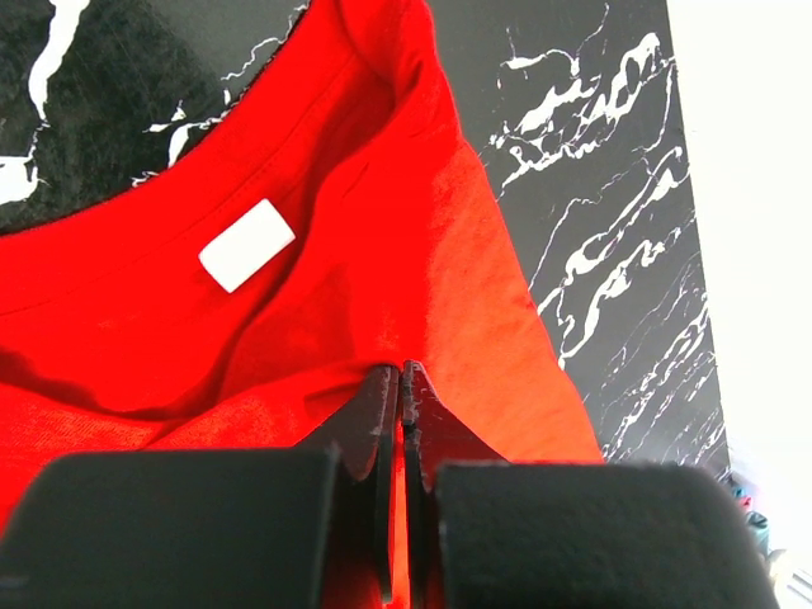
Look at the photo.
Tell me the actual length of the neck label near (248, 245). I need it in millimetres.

I'd guess 27 millimetres.

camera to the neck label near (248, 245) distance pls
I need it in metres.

It's about 0.145 metres away.

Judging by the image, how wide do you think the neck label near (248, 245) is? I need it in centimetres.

I'd say 1.5 centimetres.

